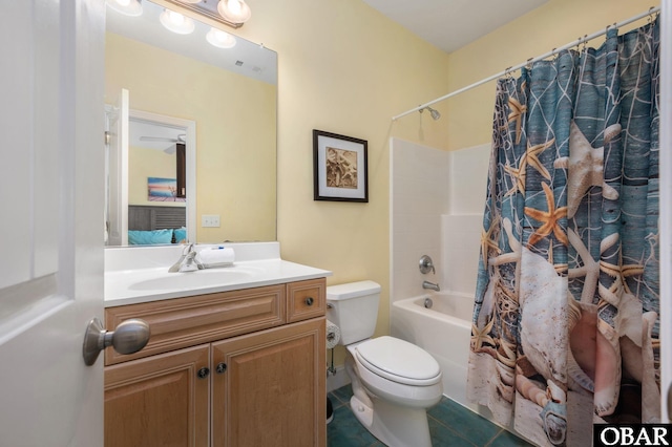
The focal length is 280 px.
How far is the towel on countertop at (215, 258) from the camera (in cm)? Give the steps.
Opposite edges: (195, 258), (235, 256)
Actual size ≈ 19.2 cm
Size in pixels = sqrt((235 - 195)^2 + (258 - 256)^2) = 40 px
Depth = focal length * actual size / size in pixels = 280 * 19.2 / 40 = 134.4 cm
